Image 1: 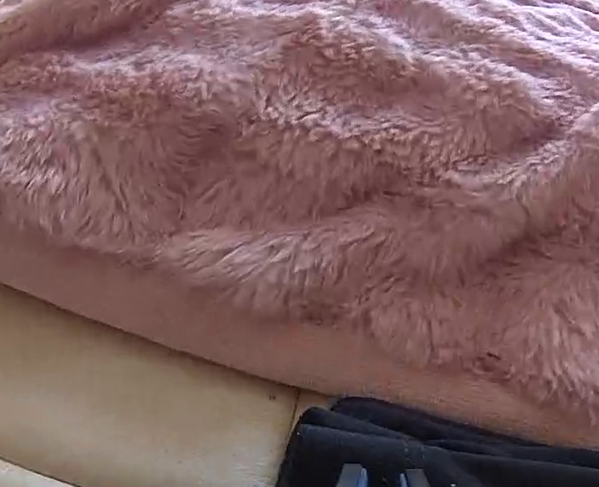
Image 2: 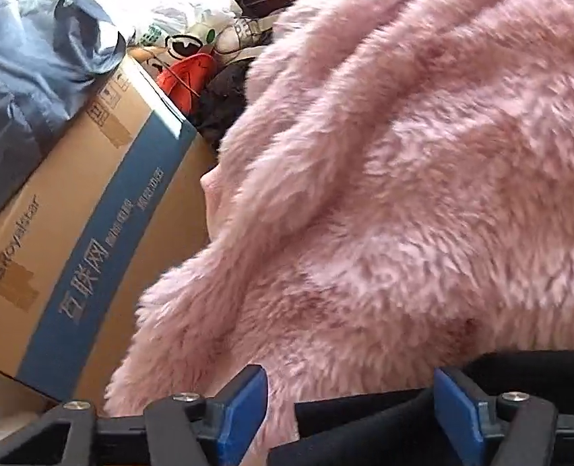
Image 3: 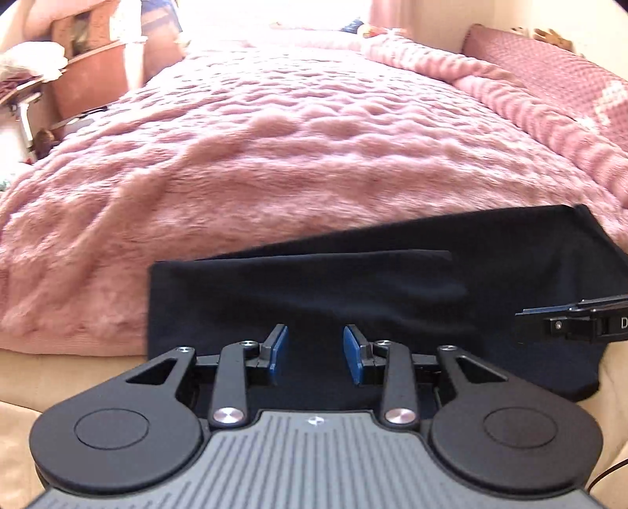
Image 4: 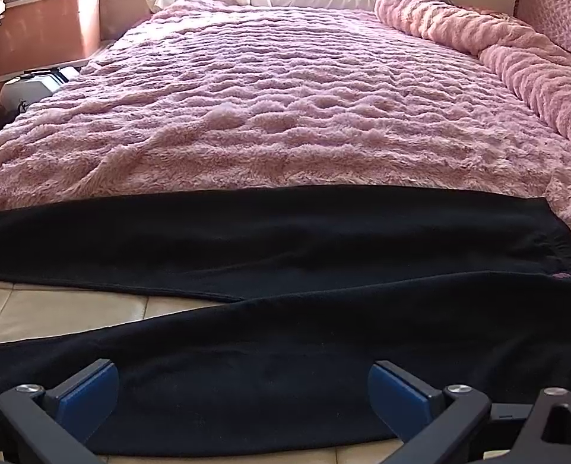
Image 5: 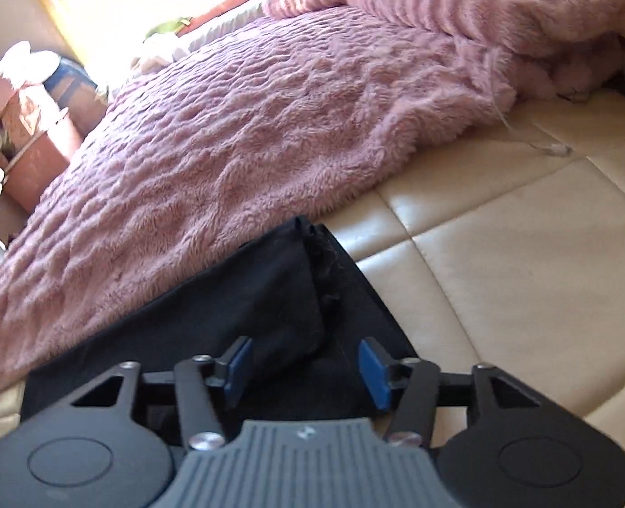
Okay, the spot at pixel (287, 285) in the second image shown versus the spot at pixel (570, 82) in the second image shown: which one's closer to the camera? The spot at pixel (570, 82) in the second image shown
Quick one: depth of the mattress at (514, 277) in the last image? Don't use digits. Eight inches
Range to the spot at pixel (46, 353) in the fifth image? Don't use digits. Thirteen inches
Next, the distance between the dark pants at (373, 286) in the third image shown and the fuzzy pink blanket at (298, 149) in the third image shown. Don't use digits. Eight inches
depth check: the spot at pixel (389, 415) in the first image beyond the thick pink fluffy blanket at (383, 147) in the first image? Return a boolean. False
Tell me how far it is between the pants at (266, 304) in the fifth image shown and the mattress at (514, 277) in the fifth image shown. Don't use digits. Six inches
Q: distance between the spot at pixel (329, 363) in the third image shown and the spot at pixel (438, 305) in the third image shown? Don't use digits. Four inches
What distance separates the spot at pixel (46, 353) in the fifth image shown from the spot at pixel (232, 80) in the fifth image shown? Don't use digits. Twenty-five inches
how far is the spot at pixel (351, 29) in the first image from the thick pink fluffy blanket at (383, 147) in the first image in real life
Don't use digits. Three inches
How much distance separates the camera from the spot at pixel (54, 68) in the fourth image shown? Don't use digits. Sixty-four inches
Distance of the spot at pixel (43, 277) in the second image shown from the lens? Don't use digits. Thirty-three inches
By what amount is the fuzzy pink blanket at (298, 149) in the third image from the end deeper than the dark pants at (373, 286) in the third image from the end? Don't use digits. Five inches
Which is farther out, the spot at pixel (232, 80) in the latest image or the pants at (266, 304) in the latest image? The spot at pixel (232, 80) in the latest image
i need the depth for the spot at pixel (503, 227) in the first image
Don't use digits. Ten inches
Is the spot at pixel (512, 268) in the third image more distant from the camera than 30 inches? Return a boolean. False
